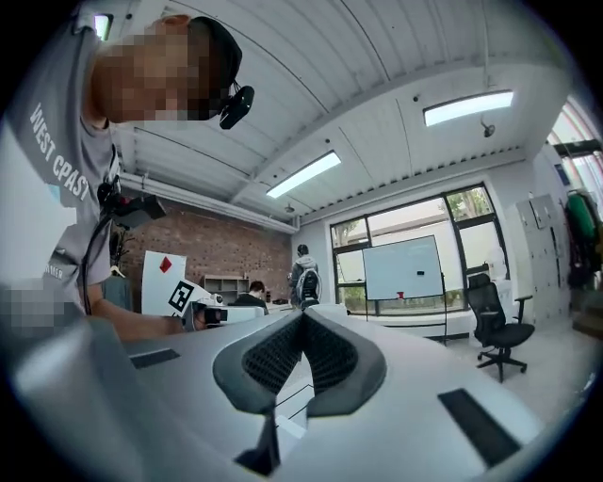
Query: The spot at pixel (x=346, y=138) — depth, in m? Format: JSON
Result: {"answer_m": 1.54}
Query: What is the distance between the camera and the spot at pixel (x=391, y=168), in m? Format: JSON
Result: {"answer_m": 2.02}
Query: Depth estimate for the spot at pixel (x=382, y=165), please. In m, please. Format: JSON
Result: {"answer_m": 1.96}
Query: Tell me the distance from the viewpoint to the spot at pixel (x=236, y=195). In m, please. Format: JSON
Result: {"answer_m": 2.37}
